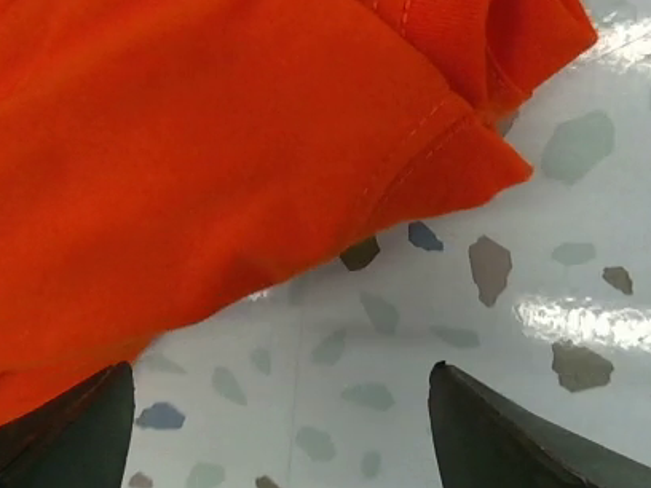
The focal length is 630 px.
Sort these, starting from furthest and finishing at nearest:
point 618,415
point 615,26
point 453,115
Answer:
point 618,415
point 615,26
point 453,115

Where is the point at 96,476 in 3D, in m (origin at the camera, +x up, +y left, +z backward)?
(-0.045, 0.044, -0.115)

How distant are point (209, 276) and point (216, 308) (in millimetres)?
12

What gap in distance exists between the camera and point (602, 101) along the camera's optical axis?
17.4 centimetres

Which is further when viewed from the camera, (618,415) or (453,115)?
(618,415)

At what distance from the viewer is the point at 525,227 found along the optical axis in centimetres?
18.4

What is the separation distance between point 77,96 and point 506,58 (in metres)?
0.107

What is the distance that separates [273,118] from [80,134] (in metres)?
0.049

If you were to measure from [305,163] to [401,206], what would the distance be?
26 millimetres

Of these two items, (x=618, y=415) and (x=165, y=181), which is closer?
(x=165, y=181)

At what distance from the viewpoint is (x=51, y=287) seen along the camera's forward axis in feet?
0.537

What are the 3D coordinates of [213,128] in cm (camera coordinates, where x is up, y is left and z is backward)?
(2.9, 2.8, -15.9)

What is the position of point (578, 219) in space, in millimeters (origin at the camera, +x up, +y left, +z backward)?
(7, -71, -181)

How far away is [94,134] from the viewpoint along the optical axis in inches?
6.23

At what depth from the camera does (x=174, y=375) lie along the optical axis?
0.214 meters

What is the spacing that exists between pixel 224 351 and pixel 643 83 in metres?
0.145

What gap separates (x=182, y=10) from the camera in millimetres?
158

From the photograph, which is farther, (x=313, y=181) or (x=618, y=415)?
(x=618, y=415)

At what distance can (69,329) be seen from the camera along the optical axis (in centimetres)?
16.7

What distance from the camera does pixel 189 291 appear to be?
0.168 metres

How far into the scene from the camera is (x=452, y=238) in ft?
0.617

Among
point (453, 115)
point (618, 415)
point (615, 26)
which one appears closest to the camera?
point (453, 115)

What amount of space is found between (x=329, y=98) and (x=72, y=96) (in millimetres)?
64
